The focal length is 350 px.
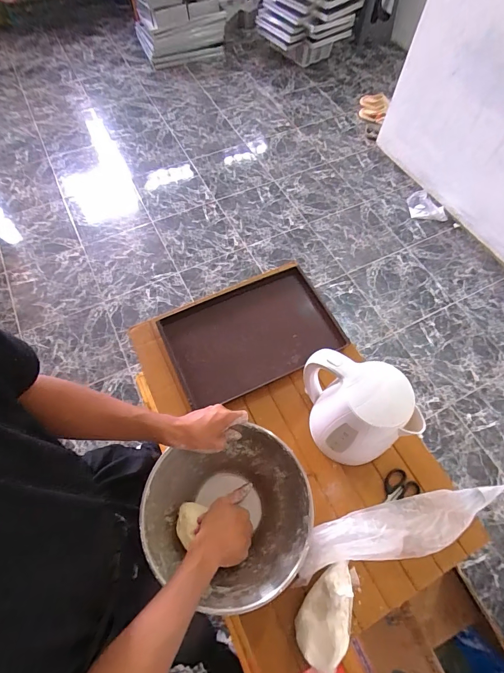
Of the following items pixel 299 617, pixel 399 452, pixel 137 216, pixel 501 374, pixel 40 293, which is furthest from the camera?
pixel 137 216

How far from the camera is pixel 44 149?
81.94 inches

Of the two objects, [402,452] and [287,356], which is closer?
[402,452]

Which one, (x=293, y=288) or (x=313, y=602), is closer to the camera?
(x=313, y=602)

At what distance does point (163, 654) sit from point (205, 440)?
25.0cm

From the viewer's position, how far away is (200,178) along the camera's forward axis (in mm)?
2080

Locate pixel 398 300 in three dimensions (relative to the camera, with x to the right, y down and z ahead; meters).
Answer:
(0.726, -0.181, 1.730)

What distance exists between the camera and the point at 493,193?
5.771 ft

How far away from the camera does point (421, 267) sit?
179.6 cm

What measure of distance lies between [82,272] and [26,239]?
1.236 feet

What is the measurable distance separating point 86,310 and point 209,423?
1.36 m

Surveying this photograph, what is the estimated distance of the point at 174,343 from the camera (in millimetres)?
769

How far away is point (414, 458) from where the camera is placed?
2.209 ft

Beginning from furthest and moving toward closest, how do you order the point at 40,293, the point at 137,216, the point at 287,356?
the point at 137,216
the point at 40,293
the point at 287,356

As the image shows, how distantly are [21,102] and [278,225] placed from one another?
71.65 inches

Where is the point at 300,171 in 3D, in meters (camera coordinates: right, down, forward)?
(0.300, -1.019, 2.150)

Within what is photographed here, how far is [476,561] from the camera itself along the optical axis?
4.031ft

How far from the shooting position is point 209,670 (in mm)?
1078

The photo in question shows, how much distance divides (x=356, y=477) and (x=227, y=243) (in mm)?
1462

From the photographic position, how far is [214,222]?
1.92m

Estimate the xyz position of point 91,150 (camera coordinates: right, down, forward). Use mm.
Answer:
(-974, -1125, 2114)

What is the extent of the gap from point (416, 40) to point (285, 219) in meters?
1.07

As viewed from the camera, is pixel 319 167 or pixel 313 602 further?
pixel 319 167
